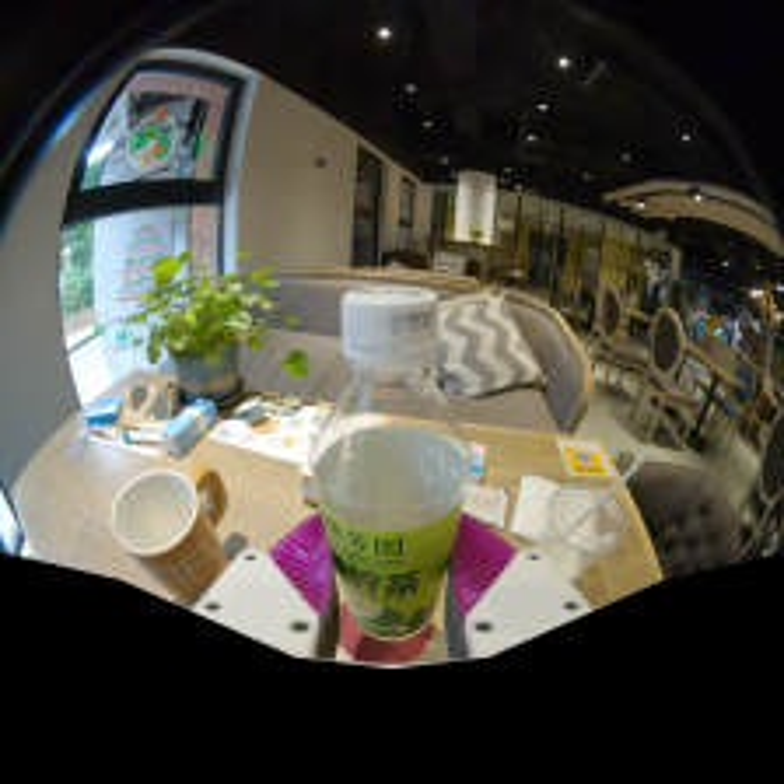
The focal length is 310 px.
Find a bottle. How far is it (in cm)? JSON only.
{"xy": [390, 463], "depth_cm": 8.1}
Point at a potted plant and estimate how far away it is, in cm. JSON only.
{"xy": [201, 323], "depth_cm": 41.6}
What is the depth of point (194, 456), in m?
0.389
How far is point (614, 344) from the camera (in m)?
2.226
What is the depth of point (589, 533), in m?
0.203
